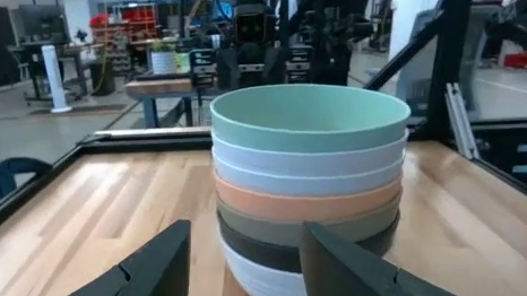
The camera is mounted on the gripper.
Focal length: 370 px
Operator: distance camera the pale green bowl at (302, 118)
A rough figure will do. Reply in plain English.
Robot: The pale green bowl at (302, 118) appears at a camera distance of 35 centimetres.
Operator: Tell me if the tool tip is pointed at the white bowl at (282, 163) with no more than 5 centimetres of miss. True or false?
Robot: True
Operator: How far ahead of your fingertips is the white bowl at (282, 163), counting only the way the gripper faces? A rough figure will do. Reply in plain English.
Robot: Only counting the approach direction, the white bowl at (282, 163) is forward of the fingertip plane by 13 centimetres.
Operator: Can you confirm the jaws are lined up with the pale green bowl at (302, 118) to within 3.1 centimetres? True or false?
Robot: False
